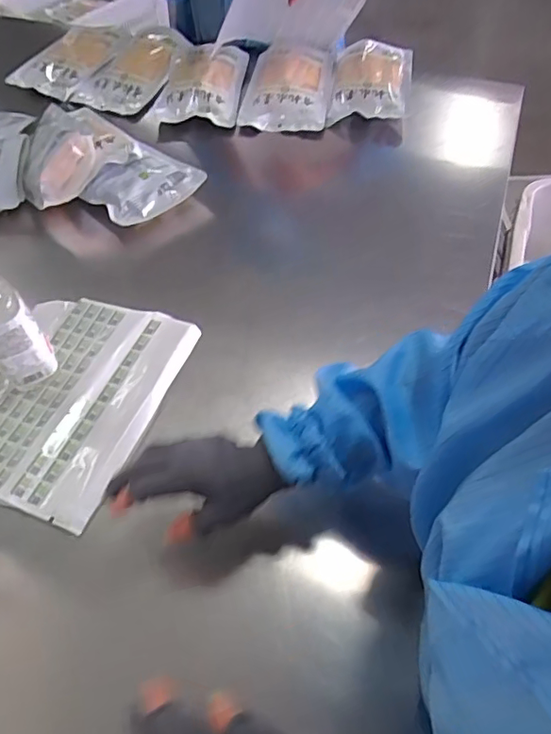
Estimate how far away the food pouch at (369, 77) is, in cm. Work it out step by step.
Opposite edges: (369, 39), (369, 119)
True size ≈ 15.7 cm
Size in the image = 119 - 39 = 80 px
Focal length ≈ 530 px
Depth = focal length * true size / size in the image = 530 * 15.7 / 80 = 104.0 cm
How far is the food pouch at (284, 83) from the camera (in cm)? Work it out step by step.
Opposite edges: (246, 88), (331, 88)
True size ≈ 16.6 cm
Size in the image = 331 - 246 = 85 px
Depth = focal length * true size / size in the image = 530 * 16.6 / 85 = 103.5 cm
